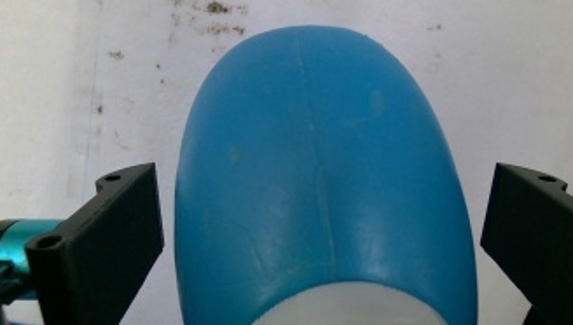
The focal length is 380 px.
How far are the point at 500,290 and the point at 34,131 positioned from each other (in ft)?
1.011

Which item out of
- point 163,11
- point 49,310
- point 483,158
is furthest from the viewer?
point 483,158

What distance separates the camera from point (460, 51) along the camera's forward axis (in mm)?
212

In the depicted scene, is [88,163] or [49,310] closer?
[49,310]

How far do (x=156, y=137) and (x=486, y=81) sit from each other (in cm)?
19.3

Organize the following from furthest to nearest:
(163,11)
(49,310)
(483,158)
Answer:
1. (483,158)
2. (163,11)
3. (49,310)

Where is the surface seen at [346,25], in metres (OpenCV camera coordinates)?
(0.033, -0.075, 0.209)

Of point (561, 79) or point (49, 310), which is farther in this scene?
point (561, 79)

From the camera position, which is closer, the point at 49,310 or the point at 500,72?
the point at 49,310

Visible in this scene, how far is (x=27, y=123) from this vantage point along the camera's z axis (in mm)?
219

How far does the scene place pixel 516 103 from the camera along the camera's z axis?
21.9 cm

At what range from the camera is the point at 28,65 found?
8.34 inches

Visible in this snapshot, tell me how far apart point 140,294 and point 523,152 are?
0.834 ft

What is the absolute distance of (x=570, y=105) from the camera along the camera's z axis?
0.717 ft

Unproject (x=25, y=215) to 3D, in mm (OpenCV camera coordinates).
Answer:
(-161, 33, 232)

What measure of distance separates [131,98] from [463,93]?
0.622ft

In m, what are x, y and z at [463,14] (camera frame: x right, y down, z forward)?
(0.097, -0.081, 0.208)

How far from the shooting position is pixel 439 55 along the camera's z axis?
21.3 centimetres

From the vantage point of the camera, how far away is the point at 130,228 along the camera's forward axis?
0.287ft

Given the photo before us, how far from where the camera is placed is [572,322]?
0.076m

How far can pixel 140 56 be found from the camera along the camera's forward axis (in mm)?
211

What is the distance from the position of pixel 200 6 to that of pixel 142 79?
0.052m
